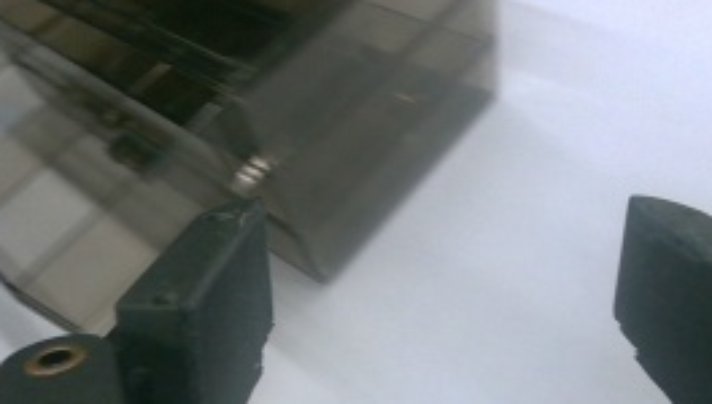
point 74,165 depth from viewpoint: 32.4 centimeters
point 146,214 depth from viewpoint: 17.5 centimeters
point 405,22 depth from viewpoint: 21.5 centimeters
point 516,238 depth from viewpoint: 24.1 centimeters
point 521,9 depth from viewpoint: 33.8 centimeters
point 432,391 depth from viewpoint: 20.7 centimeters
